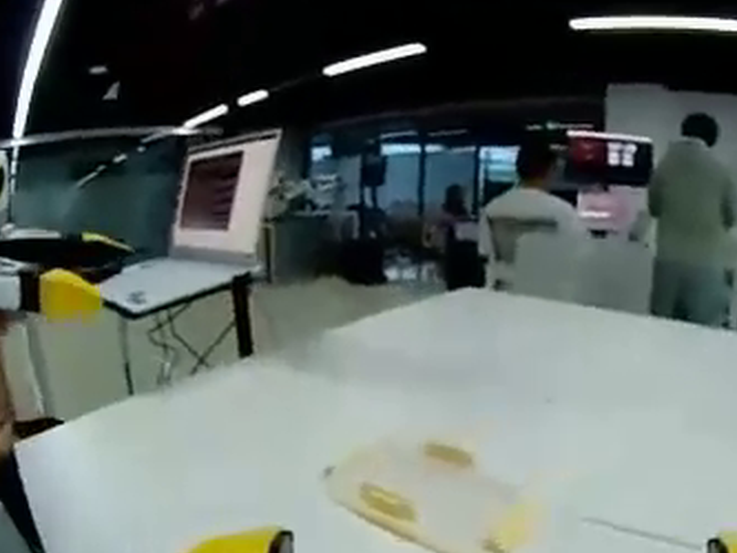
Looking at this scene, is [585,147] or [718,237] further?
[585,147]

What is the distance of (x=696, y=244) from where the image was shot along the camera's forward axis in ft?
6.602

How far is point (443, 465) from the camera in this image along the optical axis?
0.421 meters

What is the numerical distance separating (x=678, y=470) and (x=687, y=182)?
88.21 inches

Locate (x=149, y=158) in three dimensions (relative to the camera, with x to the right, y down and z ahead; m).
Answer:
(-2.844, -1.527, 5.383)

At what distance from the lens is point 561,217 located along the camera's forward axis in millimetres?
2065

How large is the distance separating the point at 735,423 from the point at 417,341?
57.4 cm

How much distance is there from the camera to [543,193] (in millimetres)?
2165

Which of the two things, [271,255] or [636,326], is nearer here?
[636,326]

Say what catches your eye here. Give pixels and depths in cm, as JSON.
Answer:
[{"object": "white table", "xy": [693, 439], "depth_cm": 43.7}]

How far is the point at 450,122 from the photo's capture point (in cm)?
543.1

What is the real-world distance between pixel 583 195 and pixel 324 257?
306.6cm

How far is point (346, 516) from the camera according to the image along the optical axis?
1.247 ft

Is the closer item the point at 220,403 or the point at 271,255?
the point at 220,403

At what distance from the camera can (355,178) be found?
18.466 ft

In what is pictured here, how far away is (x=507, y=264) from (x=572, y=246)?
891 mm

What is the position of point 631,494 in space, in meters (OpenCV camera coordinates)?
(0.245, 0.209, 0.361)

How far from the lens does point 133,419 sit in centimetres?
58.8
